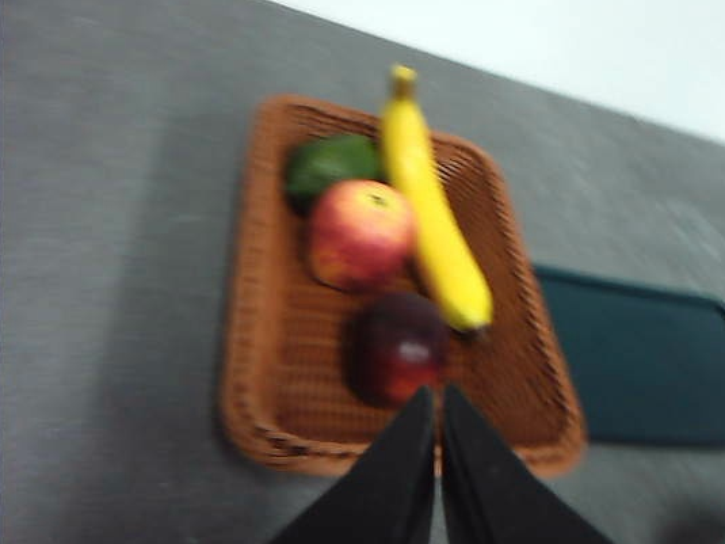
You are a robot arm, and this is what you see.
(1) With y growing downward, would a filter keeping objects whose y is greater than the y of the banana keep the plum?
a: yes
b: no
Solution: a
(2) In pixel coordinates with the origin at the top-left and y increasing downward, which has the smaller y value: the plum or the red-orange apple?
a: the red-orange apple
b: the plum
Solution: a
